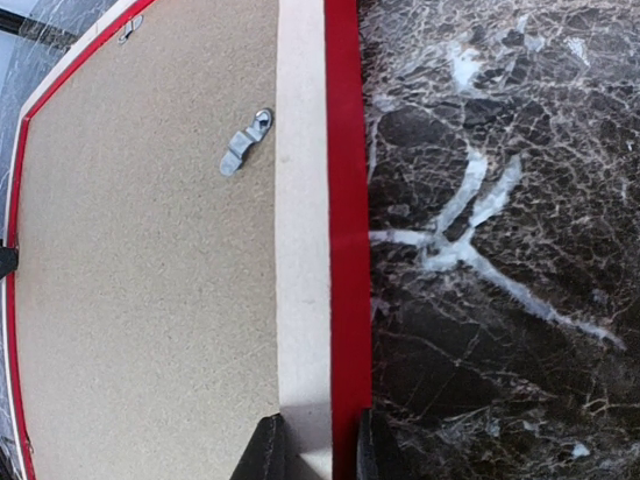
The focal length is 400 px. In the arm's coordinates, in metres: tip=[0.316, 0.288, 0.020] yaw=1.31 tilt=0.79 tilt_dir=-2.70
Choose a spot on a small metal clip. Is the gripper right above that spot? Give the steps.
Small metal clip: at (135, 22)
Spot straight below the gripper: (321, 432)
Error right in the picture ≈ -0.120 m
Error up in the picture ≈ 0.173 m
Picture right, in the arm's axes = (cos(yaw), sin(yaw)) = (cos(1.31), sin(1.31)) = (0.258, 0.966)
Picture up, in the arm's axes = (-sin(yaw), cos(yaw)) = (-0.966, 0.258)
Move = error right × picture right + error up × picture up = -0.120 × (0.258, 0.966) + 0.173 × (-0.966, 0.258) = (-0.198, -0.071) m
New position = tip + move = (0.316, 0.288) + (-0.198, -0.071) = (0.118, 0.217) m
Length of the move = √((-0.198)² + (-0.071)²) = 0.210 m
Lined up (within 0.02 m)? 0.210 ≥ 0.02, so no
